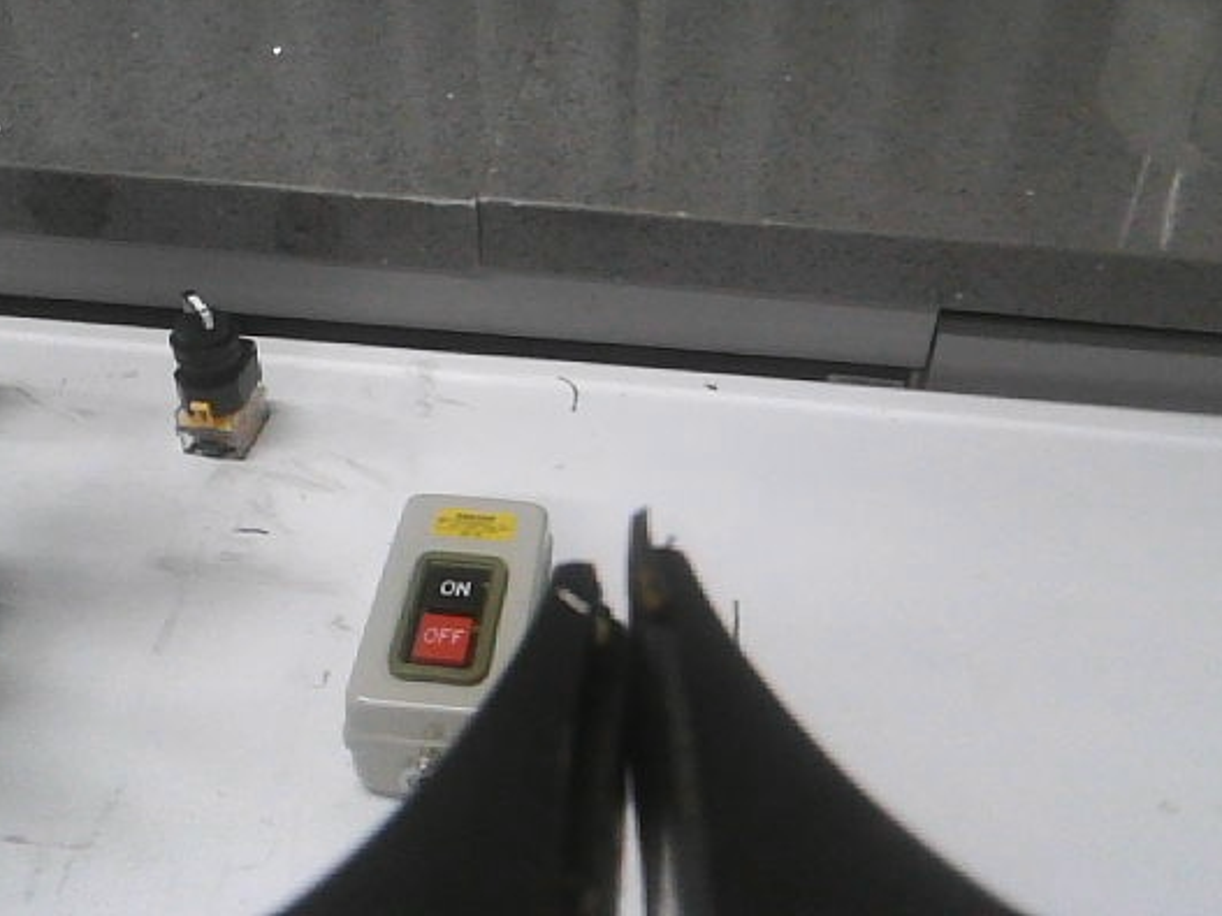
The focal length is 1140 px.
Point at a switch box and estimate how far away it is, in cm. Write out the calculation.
Position in the image: (462, 580)
Opposite edges: (394, 795), (490, 499)
Span in the image = sqrt((490 - 394)^2 + (795 - 499)^2) = 311 px
Physical span ≈ 10.6 cm
Depth = focal length * physical span / span in the image = 1140 * 10.6 / 311 = 38.9 cm
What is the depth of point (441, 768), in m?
0.075
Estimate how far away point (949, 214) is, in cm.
52.9
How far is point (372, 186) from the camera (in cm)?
53.4
